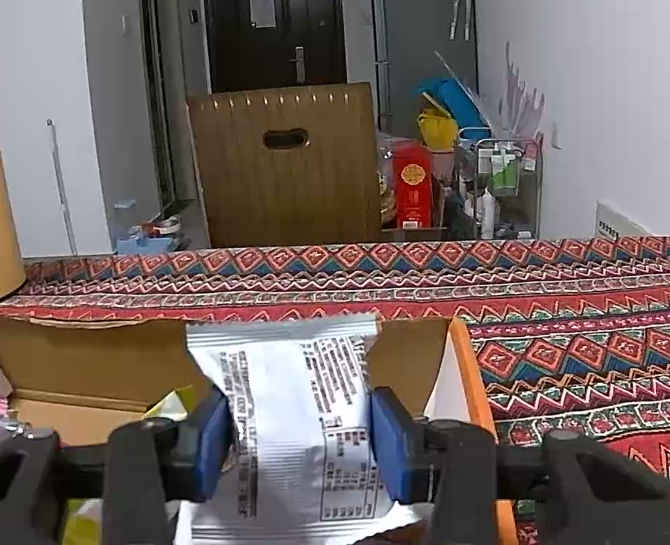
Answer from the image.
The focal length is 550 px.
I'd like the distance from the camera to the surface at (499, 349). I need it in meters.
The depth is 0.390 m.

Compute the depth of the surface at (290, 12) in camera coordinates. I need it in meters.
The depth is 4.285 m.

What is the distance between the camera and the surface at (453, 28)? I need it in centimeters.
The surface at (453, 28) sits about 269.1 cm away.

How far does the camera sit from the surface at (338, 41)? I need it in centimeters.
The depth is 437.5 cm.

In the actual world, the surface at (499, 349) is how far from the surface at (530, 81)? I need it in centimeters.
About 182.4 cm, straight-line.

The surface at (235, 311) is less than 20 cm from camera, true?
No.

